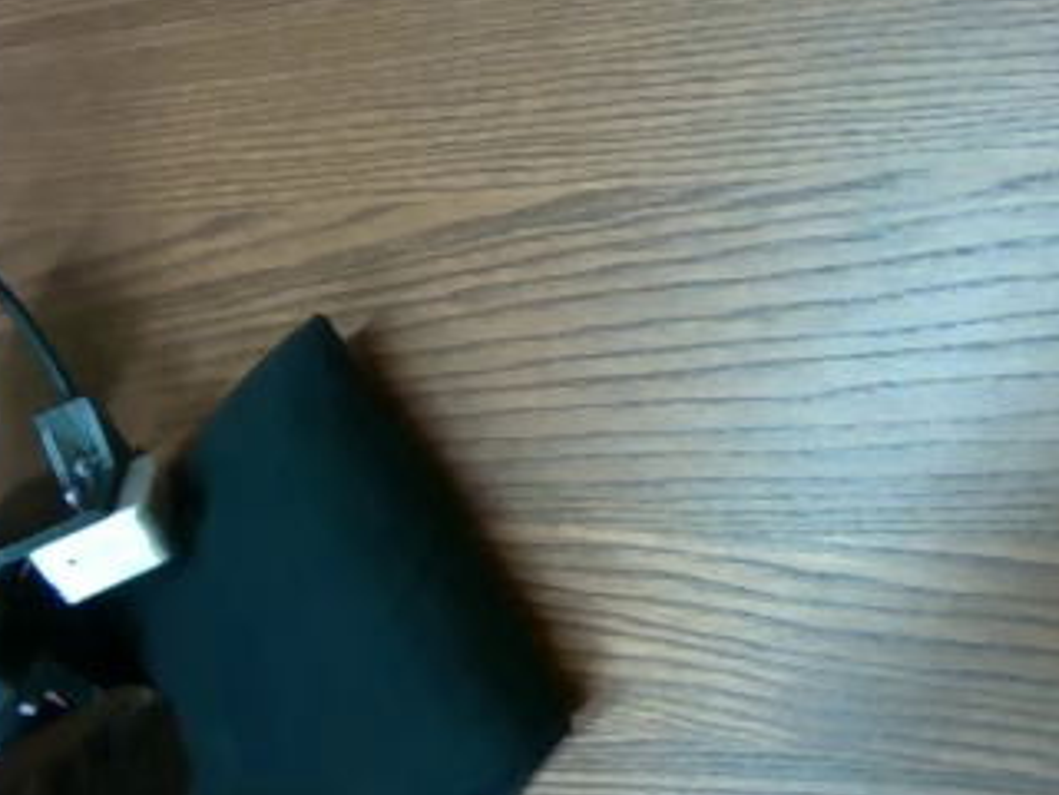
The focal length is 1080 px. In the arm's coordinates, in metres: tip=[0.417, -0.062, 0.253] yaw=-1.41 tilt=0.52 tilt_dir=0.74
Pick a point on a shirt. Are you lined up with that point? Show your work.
Shirt: at (325, 640)
Where the gripper would land: (935, 465)
Offset right in the image ≈ -0.206 m
Offset up in the image ≈ -0.066 m
Image right, in the arm's axes = (cos(yaw), sin(yaw)) = (cos(-1.41), sin(-1.41)) = (0.160, -0.987)
Image up, in the arm's axes = (-sin(yaw), cos(yaw)) = (0.987, 0.160)
Move = offset right · image right + offset up · image up = -0.206 · (0.160, -0.987) + (-0.066) · (0.987, 0.160) = (-0.098, 0.193) m
New position = tip + move = (0.417, -0.062) + (-0.098, 0.193) = (0.319, 0.131) m
Length of the move = √((-0.098)² + 0.193²) = 0.216 m
Lined up (within 0.02 m)? 0.216 ≥ 0.02, so no
